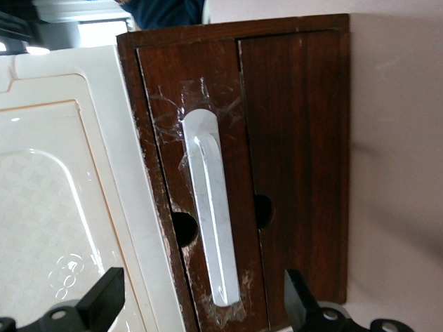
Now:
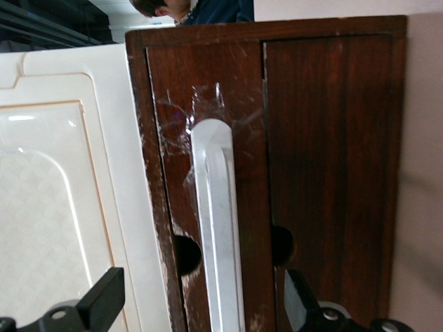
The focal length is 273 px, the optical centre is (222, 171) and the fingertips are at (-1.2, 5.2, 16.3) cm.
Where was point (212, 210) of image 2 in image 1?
[210, 186]
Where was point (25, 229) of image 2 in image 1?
[32, 224]
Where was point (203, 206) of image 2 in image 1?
[197, 184]
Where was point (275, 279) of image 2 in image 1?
[260, 239]
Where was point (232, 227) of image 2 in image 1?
[226, 198]
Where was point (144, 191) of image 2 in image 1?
[142, 178]
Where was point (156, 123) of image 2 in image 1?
[150, 116]
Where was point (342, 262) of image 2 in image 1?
[311, 219]
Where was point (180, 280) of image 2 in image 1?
[181, 250]
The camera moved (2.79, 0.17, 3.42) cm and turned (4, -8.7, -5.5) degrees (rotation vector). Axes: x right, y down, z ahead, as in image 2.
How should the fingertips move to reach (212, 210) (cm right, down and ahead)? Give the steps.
Match in image 1: (210, 186)
Lens distortion: small
Without the rotation = (210, 186) rotated by (-4, 8.7, 5.5) degrees = (249, 206)
Disparity in x = 249 - 212 = 37 px
Pixels from centre = 249 - 222 = 27 px
Depth = (focal length * move right - pixels from centre * move ahead) / disparity = (273 * 2.79 - 27 * 3.42) / 37 = (761.67 - 92.34) / 37 = 669.33 / 37 = 18.1 cm
Right of the camera = (x - centre x) * depth / focal length = (212 - 222) * 18.1 / 273 = -0.7 cm
Down from the camera = (y - centre y) * depth / focal length = (210 - 171) * 18.1 / 273 = 2.6 cm
From the fingertips = (right, down, depth) - fingertips = (-0.7, 2.6, 18.1) - (-1.2, 5.2, 16.3) = (0.5, -2.6, 1.8) cm
Between the fingers? no
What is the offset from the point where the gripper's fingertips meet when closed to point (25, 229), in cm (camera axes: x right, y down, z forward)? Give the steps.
Match in image 1: (32, 224)
Lens distortion: small
Without the rotation = (32, 224) rotated by (-4, 8.7, 5.5) degrees = (81, 223)
Disparity in x = 81 - 25 = 56 px
Pixels from centre = 81 - 222 = -141 px
Depth = (focal length * move right - pixels from centre * move ahead) / disparity = (273 * 2.79 - (-141) * 3.42) / 56 = (761.67 - (-482.22)) / 56 = 1243.89 / 56 = 22.2 cm
Right of the camera: about -16.2 cm
Down from the camera: about 4.7 cm
From the fingertips = (right, down, depth) - fingertips = (-16.2, 4.7, 22.2) - (-1.2, 5.2, 16.3) = (-15.0, -0.5, 5.9) cm
Between the fingers? no
